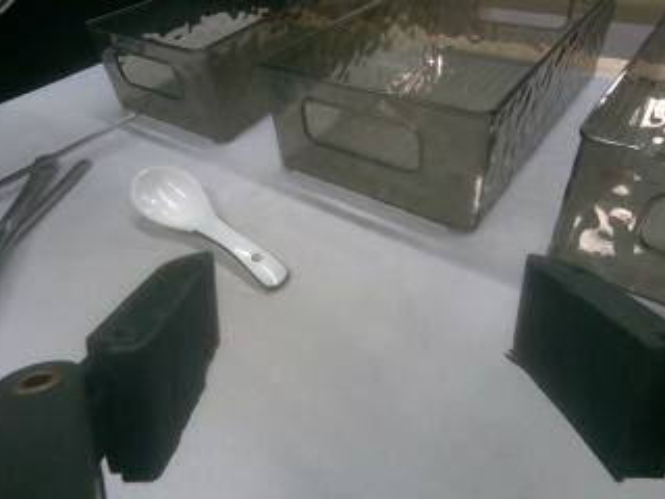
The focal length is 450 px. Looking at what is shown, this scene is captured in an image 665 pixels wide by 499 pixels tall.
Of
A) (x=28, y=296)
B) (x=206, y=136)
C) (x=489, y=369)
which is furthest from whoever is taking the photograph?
(x=206, y=136)

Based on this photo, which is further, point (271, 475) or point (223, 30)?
point (223, 30)

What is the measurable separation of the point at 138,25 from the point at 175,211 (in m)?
0.236

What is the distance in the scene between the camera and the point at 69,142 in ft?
1.292

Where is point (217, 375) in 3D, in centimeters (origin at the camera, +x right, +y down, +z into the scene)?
(-5.4, 5.9, 21.2)

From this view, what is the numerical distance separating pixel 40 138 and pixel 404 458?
41.4 centimetres

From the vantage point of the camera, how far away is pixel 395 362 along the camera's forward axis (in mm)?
209

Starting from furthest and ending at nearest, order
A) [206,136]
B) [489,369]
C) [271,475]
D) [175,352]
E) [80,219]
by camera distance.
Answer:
[206,136], [80,219], [489,369], [271,475], [175,352]

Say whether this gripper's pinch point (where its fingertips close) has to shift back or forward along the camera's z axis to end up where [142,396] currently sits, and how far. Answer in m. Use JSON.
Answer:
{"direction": "back", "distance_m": 0.049}

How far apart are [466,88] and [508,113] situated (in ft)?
0.602

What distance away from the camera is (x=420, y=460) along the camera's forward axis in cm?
17.7

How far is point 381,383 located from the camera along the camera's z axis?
0.202m

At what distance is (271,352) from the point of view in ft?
0.719

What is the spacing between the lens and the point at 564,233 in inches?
8.97

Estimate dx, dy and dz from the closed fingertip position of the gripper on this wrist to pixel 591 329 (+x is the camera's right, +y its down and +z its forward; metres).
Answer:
(0.038, 0.007, -0.033)

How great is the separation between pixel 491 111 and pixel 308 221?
12.5 centimetres

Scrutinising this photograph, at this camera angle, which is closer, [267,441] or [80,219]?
[267,441]

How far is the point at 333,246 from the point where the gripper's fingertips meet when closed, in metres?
0.157

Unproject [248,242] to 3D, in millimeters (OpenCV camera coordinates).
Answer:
(-50, -4, 267)

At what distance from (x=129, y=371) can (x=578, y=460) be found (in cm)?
17.6

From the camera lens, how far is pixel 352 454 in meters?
0.181

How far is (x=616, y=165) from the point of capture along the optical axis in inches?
7.55

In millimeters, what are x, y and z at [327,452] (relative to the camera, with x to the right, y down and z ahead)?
(-2, 82, 182)

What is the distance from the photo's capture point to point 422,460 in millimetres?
177

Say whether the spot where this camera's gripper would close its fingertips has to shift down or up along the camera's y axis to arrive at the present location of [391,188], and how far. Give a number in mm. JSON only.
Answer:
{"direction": "up", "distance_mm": 44}

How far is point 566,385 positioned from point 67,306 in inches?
10.00

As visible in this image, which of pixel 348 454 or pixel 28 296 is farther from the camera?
pixel 28 296
